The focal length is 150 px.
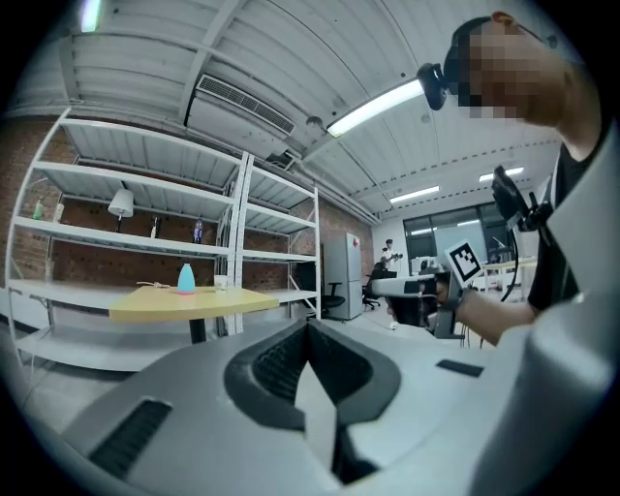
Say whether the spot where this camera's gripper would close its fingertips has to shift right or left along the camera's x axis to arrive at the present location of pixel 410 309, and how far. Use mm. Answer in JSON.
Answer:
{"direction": "right", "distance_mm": 175}

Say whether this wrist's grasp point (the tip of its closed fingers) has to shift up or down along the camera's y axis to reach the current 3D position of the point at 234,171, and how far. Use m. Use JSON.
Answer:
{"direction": "up", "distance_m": 0.832}

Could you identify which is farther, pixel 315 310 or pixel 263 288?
pixel 263 288

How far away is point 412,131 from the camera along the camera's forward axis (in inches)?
64.46

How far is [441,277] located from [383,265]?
9.607ft

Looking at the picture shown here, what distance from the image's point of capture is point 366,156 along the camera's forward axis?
7.694 ft

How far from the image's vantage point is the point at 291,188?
1691mm

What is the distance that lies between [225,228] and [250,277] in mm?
694

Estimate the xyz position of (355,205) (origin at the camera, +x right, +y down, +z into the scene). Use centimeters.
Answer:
(117.7, -107.7, 359.5)

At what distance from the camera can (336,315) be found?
2357 mm

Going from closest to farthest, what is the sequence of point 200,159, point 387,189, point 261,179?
point 200,159 < point 261,179 < point 387,189

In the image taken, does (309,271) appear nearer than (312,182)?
Yes

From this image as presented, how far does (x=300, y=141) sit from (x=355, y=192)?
205.7 centimetres

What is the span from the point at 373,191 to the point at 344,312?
9.273 feet

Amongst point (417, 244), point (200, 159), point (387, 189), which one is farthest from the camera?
point (417, 244)

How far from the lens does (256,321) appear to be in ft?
5.56

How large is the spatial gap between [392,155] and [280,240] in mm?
2551

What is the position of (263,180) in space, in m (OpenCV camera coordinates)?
(-0.517, -0.749, 1.510)

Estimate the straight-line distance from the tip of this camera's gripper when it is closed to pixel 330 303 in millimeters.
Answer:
1910

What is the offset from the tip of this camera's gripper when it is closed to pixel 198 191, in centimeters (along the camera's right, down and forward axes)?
(-85.2, -48.2, 80.5)

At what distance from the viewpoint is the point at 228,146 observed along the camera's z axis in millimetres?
1599

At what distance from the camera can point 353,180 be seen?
3102mm

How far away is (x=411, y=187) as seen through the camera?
3163mm

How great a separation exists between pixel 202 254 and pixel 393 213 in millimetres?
5280

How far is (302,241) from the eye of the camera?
2.55m

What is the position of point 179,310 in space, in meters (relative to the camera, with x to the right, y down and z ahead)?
(-0.372, 0.181, 0.319)

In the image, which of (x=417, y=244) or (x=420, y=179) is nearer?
(x=420, y=179)
